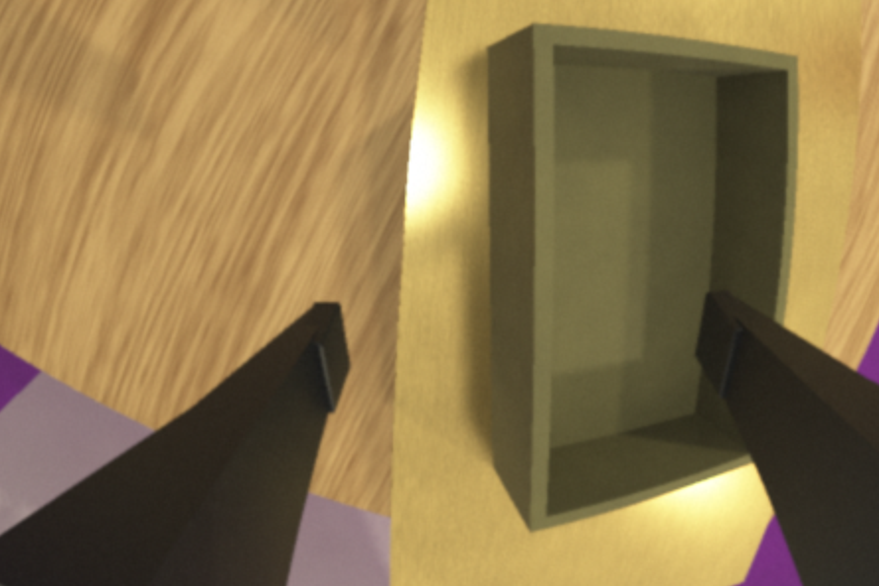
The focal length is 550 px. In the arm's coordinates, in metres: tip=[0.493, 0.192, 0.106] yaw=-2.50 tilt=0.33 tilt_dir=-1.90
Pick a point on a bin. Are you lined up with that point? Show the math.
Bin: pixel (627, 255)
Where the gripper would land: (452, 261)
Offset right in the picture ~ 0.078 m
Offset up in the picture ~ -0.004 m
Picture right, in the arm's axes = (cos(yaw), sin(yaw)) = (cos(-2.50), sin(-2.50)) = (-0.801, -0.598)
Picture up, in the arm's axes = (-sin(yaw), cos(yaw)) = (0.598, -0.801)
Move = offset right * picture right + offset up * picture up = 0.078 * (-0.801, -0.598) + (-0.004) * (0.598, -0.801) = (-0.065, -0.043) m
New position = tip + move = (0.493, 0.192) + (-0.065, -0.043) = (0.428, 0.149) m
Distance to move = sqrt((-0.065)**2 + (-0.043)**2) = 0.078 m
Lined up (within 0.02 m)? 0.078 >= 0.02, so no
